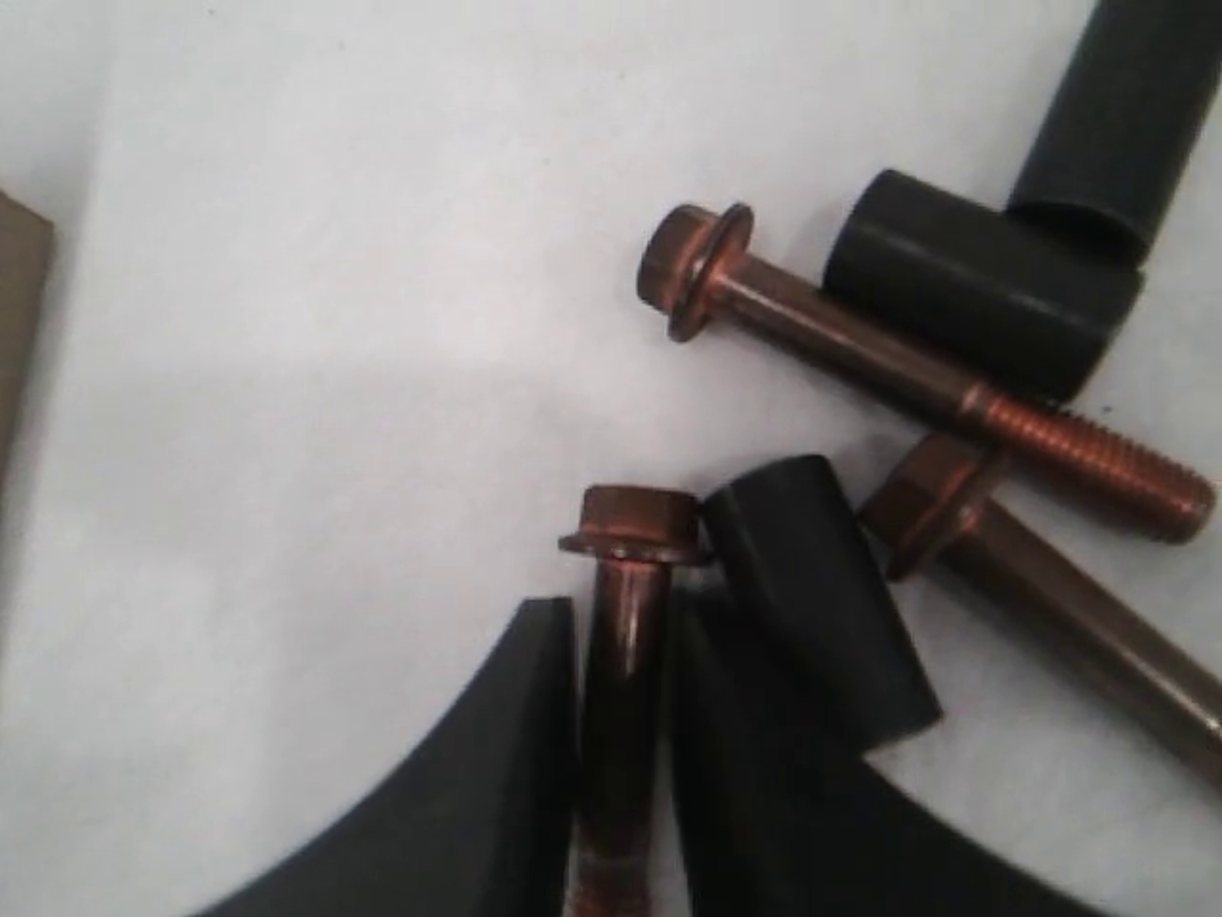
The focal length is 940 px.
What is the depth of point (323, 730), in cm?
12.7
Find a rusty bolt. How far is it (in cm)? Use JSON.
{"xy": [625, 671], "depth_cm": 10.8}
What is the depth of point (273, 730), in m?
0.128
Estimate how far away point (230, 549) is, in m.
0.136
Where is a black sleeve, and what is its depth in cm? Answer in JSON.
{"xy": [821, 600], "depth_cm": 10.1}
